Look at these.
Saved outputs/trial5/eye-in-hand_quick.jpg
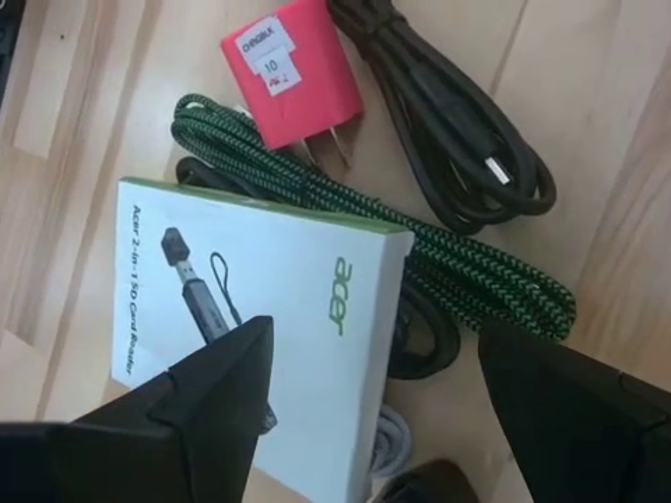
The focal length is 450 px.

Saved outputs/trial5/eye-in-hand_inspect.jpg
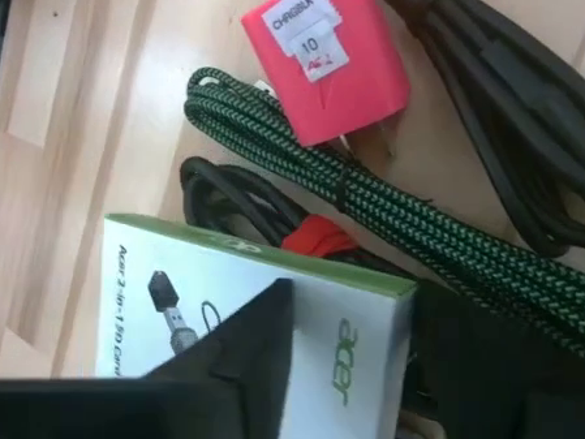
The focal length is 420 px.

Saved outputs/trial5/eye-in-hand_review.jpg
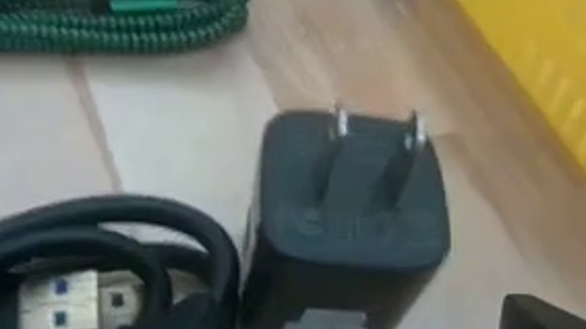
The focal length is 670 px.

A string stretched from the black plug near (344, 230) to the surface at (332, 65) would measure 4 inches.
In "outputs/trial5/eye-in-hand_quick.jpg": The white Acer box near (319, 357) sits 5 inches from the camera.
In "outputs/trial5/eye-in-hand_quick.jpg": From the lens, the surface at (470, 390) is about 6 inches away.
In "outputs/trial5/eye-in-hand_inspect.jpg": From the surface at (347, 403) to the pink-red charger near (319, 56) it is 3 inches.
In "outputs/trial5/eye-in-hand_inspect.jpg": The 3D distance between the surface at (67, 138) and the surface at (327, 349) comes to 7 inches.
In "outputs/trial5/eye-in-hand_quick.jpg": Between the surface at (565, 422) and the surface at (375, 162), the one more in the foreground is the surface at (565, 422).
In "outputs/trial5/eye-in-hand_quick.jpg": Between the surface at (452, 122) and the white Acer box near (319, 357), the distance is 3 inches.
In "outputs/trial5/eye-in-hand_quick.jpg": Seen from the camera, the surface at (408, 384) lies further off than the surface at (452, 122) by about 1 inch.
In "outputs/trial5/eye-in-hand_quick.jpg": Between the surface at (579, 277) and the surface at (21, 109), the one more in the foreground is the surface at (579, 277).
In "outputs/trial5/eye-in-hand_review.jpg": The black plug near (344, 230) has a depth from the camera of 4 inches.
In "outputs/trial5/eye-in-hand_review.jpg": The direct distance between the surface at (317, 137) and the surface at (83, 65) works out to 3 inches.
